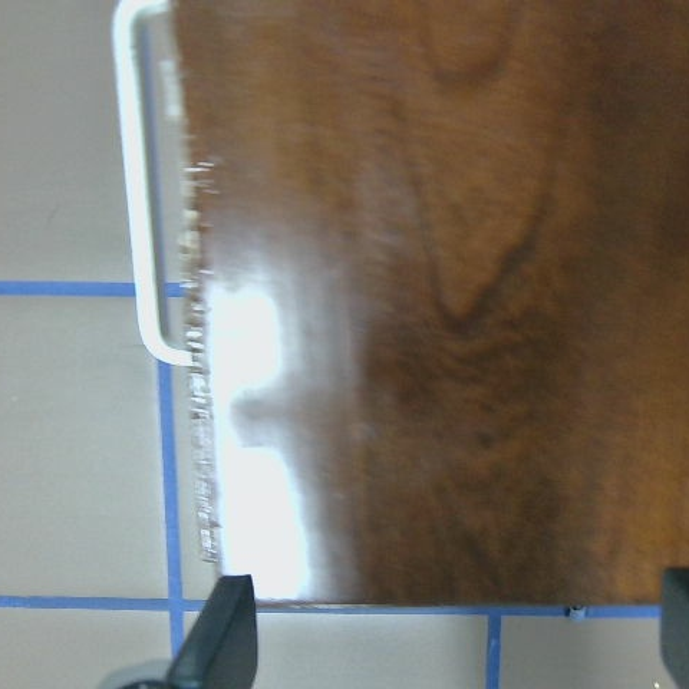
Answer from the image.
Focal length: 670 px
**Question:** Q: in the gripper's own frame, how should the end effector translate to align with the white handle?
**Answer:** left by 13.2 cm, up by 6.2 cm

**Question:** What's the approach-axis offset to the white handle from the fingertips?
**Answer:** 15.6 cm

